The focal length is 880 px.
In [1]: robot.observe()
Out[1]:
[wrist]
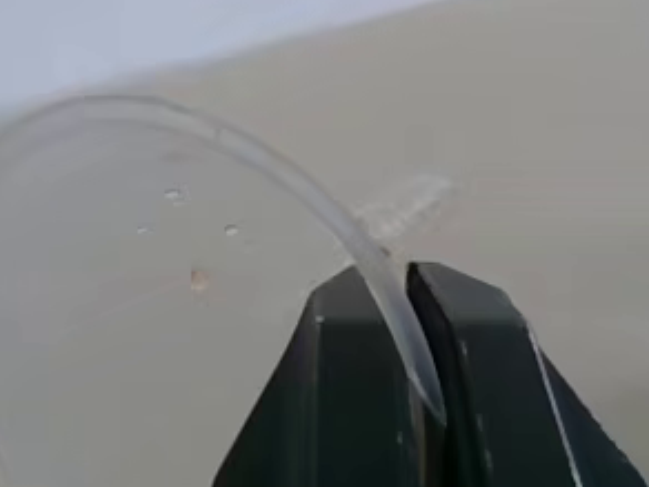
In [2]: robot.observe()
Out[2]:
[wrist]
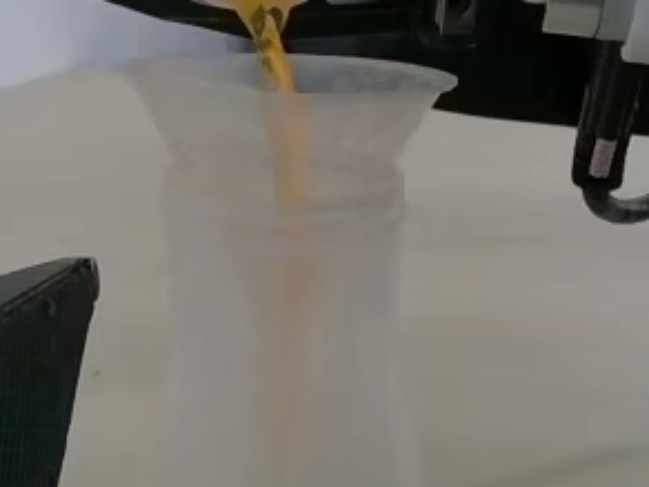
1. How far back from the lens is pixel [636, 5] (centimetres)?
16.5 centimetres
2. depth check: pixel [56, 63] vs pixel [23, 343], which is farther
Pixel [56, 63]
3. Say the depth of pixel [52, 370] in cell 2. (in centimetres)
8.8 centimetres
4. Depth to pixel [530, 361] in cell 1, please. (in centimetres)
7.3 centimetres
